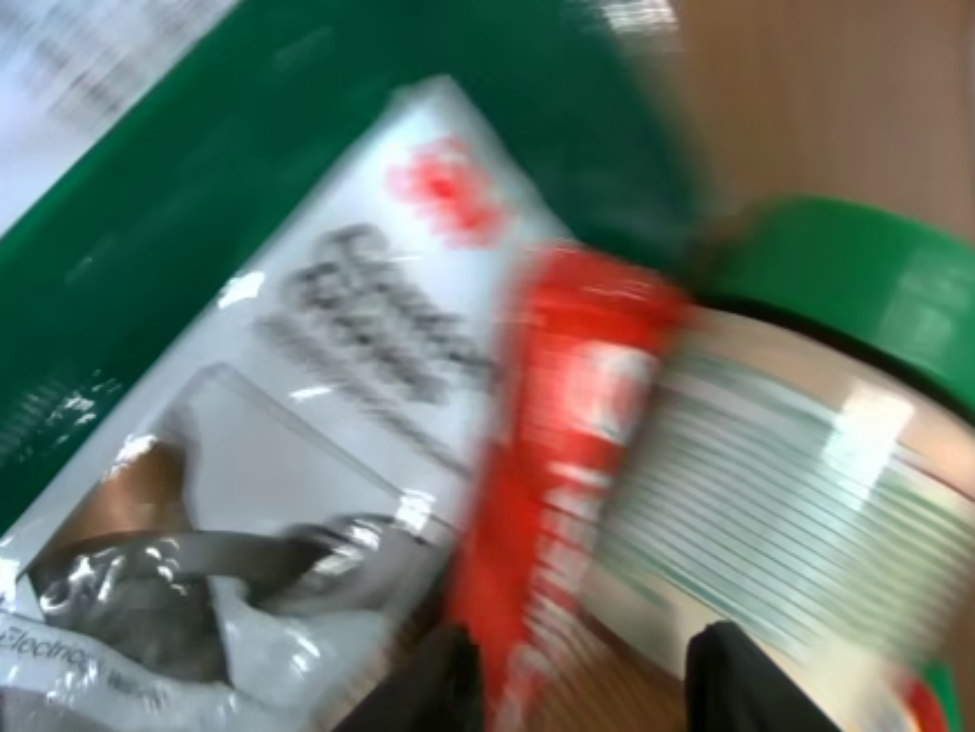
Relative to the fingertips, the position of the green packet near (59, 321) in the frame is higher.
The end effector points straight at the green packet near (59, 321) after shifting 59 mm left and 45 mm up.
